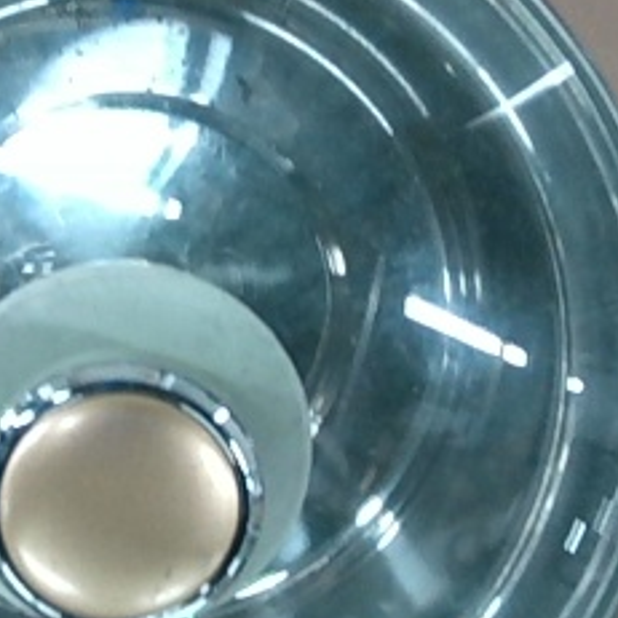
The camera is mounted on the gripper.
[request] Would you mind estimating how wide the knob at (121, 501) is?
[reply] 1.6 inches.
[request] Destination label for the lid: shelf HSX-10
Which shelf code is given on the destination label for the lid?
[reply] HSX-10
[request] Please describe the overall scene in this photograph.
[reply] The photograph is a close view of a transparent, glass-like lid or cover with concentric ridges, seen from above. A knob-like part with a shiny silver rim sits at the lower left, surrounded by a pale greenish ring. Bright reflections appear across the clear surface, and a small area of brownish background is visible at the upper right corner.
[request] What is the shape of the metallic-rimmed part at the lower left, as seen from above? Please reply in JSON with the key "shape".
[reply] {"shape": "round"}
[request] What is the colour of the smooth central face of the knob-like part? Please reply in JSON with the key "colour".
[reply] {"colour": "gold-beige"}
